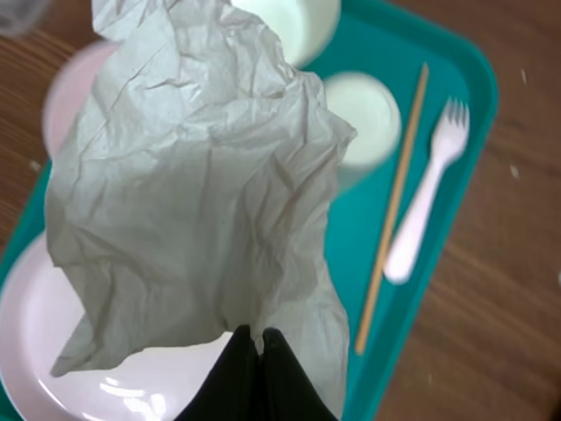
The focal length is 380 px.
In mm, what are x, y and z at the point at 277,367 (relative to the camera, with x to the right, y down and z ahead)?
(-1, 29, 71)

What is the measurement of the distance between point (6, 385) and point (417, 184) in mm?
344

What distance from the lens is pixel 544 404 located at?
324mm

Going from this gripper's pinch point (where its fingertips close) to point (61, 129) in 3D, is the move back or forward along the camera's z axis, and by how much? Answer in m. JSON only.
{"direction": "forward", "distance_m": 0.155}

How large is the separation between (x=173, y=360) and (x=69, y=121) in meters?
0.192

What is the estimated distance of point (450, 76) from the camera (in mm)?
324

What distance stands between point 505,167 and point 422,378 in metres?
0.189

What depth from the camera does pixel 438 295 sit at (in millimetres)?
319

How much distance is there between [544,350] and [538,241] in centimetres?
9.1

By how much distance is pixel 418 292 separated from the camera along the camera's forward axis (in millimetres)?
299

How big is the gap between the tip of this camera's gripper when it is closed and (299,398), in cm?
3.6

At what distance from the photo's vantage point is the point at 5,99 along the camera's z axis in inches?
11.34

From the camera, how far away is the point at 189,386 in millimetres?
288

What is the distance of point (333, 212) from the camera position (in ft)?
1.018

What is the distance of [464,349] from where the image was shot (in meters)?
0.319

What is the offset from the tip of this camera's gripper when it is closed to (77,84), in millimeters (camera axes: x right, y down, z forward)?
(-134, -121, 158)

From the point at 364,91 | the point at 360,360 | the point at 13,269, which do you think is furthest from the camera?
the point at 360,360

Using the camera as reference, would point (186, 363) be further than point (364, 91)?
Yes

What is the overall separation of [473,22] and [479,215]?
0.545ft

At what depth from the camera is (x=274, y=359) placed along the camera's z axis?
0.074 meters

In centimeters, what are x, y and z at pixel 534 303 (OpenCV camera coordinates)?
(21.3, 7.8, 32.8)

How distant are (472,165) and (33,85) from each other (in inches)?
14.03

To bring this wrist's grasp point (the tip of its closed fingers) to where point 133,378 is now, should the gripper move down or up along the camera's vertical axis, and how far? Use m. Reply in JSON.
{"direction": "down", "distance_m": 0.095}

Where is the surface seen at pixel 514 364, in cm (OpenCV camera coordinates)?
(19.4, 12.8, 32.4)

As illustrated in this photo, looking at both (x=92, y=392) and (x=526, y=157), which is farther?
(x=526, y=157)

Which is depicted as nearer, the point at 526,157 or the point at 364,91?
the point at 364,91

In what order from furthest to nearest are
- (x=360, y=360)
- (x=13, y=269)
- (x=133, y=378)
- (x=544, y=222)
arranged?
(x=544, y=222)
(x=360, y=360)
(x=133, y=378)
(x=13, y=269)
